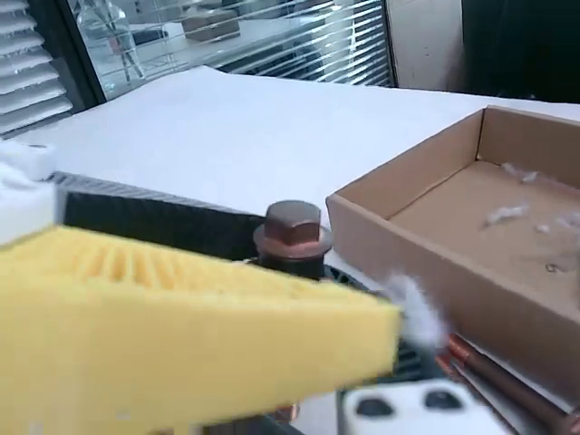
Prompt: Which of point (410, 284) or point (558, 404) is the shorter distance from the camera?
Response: point (558, 404)

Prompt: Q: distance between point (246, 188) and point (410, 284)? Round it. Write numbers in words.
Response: eight inches

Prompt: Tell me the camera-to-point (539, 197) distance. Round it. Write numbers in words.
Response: eleven inches

